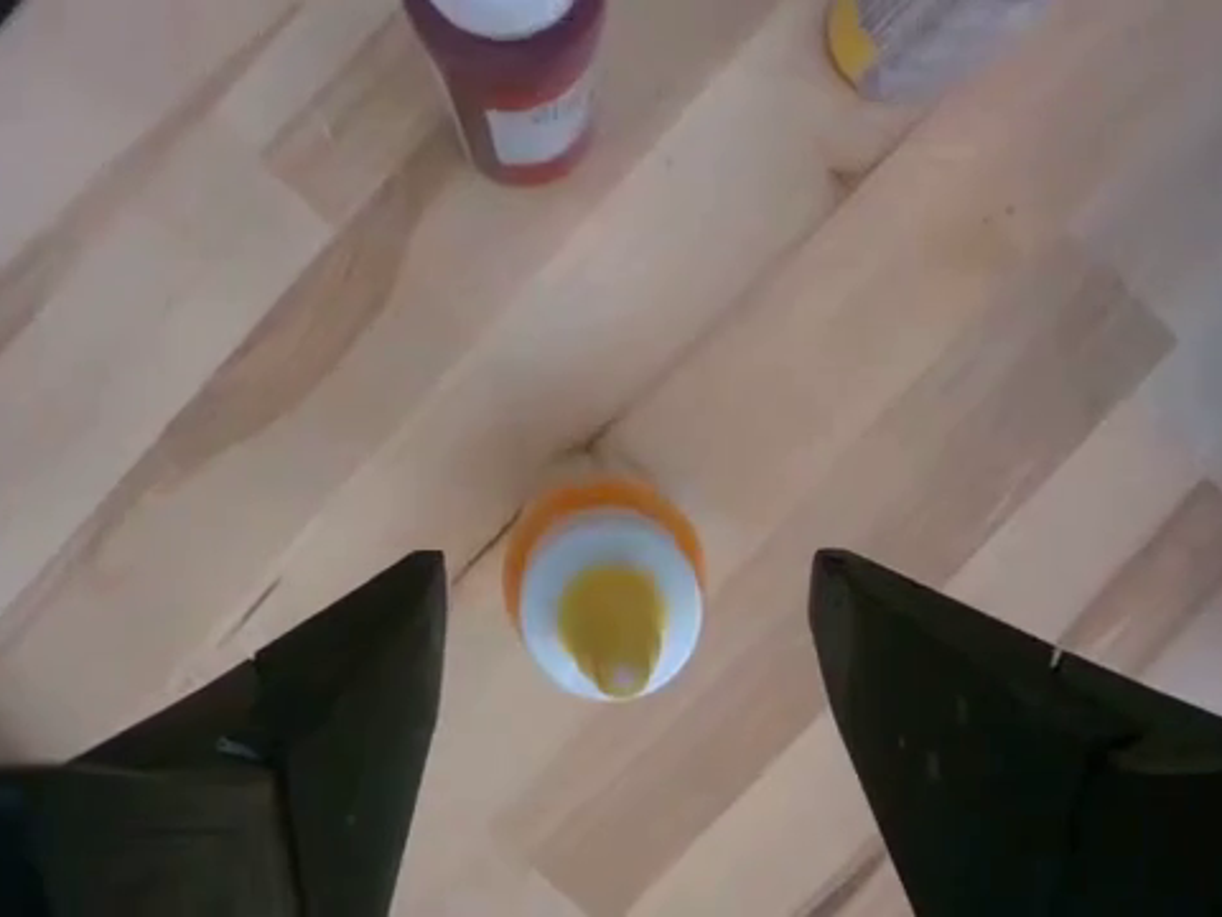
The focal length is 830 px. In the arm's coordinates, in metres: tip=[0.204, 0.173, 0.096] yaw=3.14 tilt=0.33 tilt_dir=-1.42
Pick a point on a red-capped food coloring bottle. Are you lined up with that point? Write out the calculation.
Red-capped food coloring bottle: pixel (512, 47)
Going straight down, the gripper lands at: (643, 586)
Gap right in the image ≈ -0.020 m
Gap up in the image ≈ 0.081 m
Image right, in the arm's axes = (cos(yaw), sin(yaw)) = (cos(3.14), sin(3.14)) = (-1.000, 0.002)
Image up, in the arm's axes = (-sin(yaw), cos(yaw)) = (-0.002, -1.000)
Move = gap right · image right + gap up · image up = -0.020 · (-1.000, 0.002) + 0.081 · (-0.002, -1.000) = (0.020, -0.081) m
Target = tip + move = (0.204, 0.173) + (0.020, -0.081) = (0.224, 0.092) m
Distance to move = √(0.020² + (-0.081)²) = 0.083 m
Lined up (within 0.02 m)? 0.083 ≥ 0.02, so no
